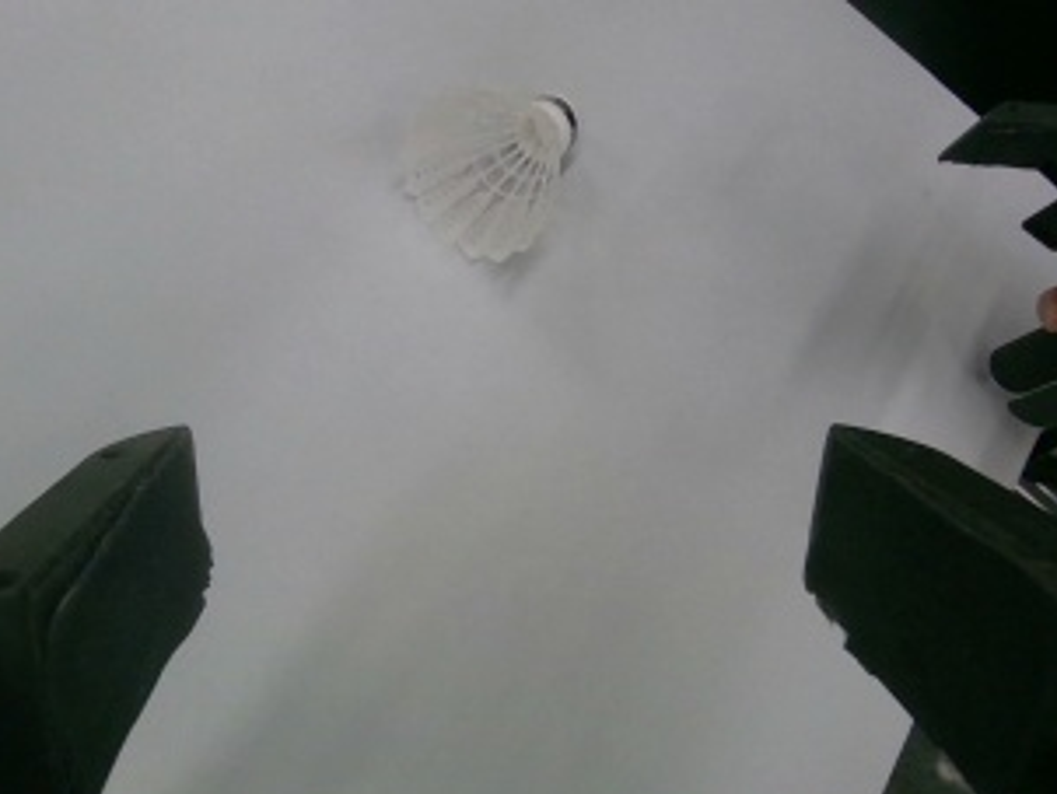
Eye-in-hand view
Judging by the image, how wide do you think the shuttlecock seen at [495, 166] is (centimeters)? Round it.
6 centimeters.
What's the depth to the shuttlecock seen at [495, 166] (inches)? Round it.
12 inches.
